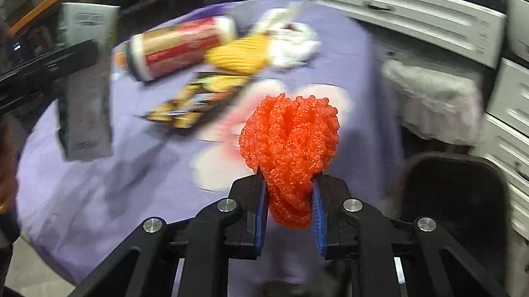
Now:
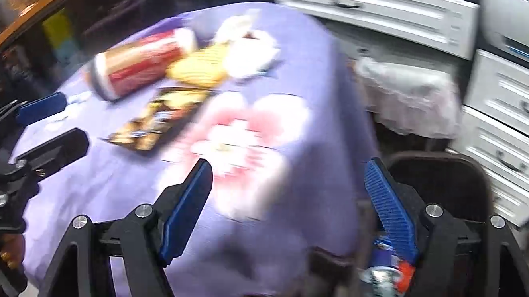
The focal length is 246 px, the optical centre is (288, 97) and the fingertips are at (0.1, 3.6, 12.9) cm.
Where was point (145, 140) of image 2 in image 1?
[183, 119]
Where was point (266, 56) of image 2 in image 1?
[307, 48]
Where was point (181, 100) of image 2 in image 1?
[220, 84]
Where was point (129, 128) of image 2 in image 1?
[166, 108]
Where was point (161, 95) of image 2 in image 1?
[198, 78]
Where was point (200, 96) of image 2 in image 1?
[240, 81]
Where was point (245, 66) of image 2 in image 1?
[286, 56]
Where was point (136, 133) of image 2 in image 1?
[175, 112]
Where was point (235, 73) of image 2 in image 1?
[275, 62]
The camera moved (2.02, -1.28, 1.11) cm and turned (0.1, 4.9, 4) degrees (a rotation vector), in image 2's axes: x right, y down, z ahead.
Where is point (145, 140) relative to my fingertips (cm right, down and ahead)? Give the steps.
Same point in image 1: (183, 119)
Lens distortion: too large to triangulate
Estimated depth: about 21.7 cm
Right of the camera: about -14.6 cm
Down from the camera: about 4.4 cm
From the fingertips = (right, down, depth) - fingertips = (-14.6, 4.4, 21.7) - (0.1, 3.6, 12.9) = (-14.7, 0.8, 8.8) cm
Between the fingers? no
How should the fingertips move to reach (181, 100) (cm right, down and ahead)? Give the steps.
Same point in image 1: (220, 84)
Lens distortion: too large to triangulate
Estimated depth: about 27.6 cm
Right of the camera: about -12.9 cm
Down from the camera: about 0.3 cm
From the fingertips = (right, down, depth) - fingertips = (-12.9, 0.3, 27.6) - (0.1, 3.6, 12.9) = (-13.0, -3.3, 14.7) cm
Between the fingers? no
